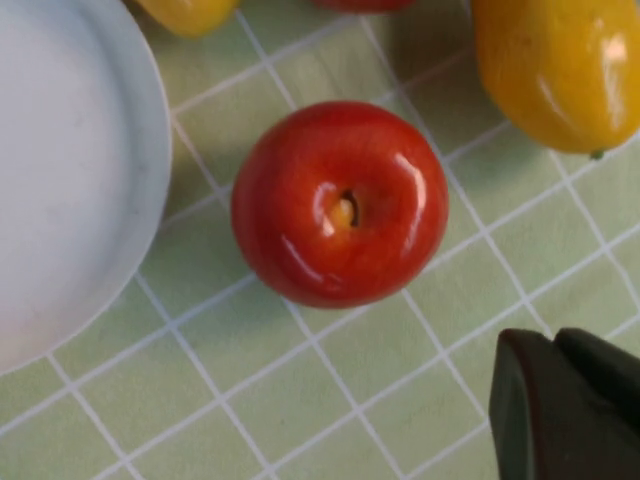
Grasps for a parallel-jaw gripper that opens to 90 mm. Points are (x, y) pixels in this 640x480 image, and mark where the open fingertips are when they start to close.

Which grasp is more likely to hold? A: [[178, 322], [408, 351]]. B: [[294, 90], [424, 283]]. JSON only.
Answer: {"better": "B", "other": "misses"}

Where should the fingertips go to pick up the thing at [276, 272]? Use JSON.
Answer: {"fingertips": [[301, 91], [363, 319]]}

